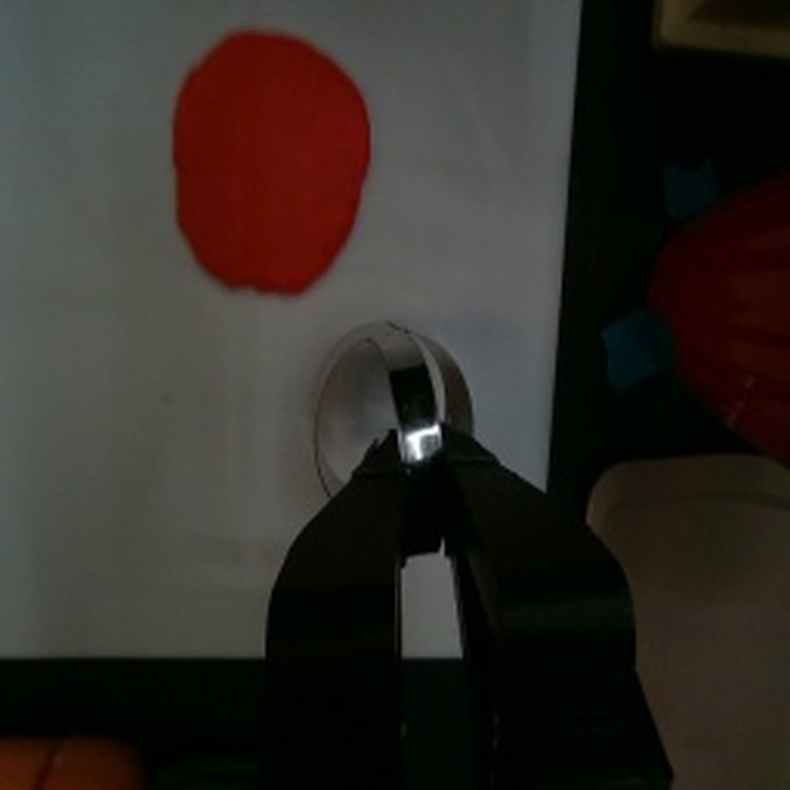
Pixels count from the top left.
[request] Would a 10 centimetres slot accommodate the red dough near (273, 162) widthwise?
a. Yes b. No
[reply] a
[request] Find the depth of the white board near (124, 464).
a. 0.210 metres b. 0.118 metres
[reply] a
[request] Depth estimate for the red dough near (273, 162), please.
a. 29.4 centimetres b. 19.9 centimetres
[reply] b
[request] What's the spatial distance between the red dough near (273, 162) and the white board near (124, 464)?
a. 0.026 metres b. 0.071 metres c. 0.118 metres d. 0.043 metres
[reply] c
